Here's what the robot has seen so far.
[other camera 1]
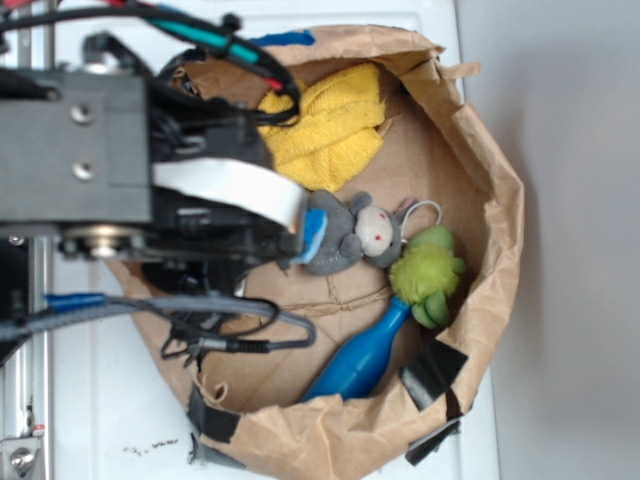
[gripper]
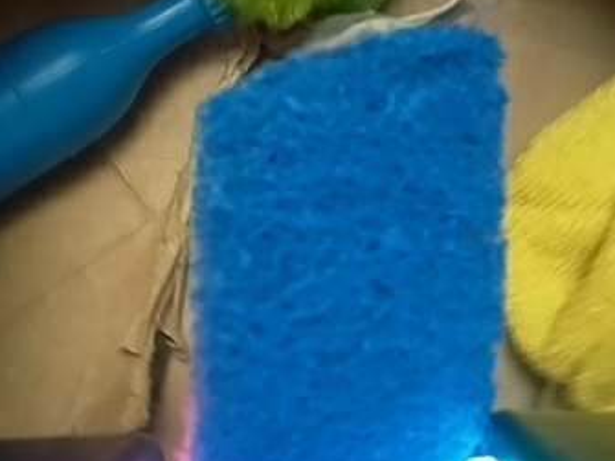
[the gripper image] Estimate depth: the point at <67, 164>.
Approximately 16.6 cm.
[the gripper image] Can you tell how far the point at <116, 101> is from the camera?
The depth is 15.3 cm.
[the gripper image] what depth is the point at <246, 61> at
Roughly 17.2 cm.
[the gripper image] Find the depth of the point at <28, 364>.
It's about 15.4 cm away.
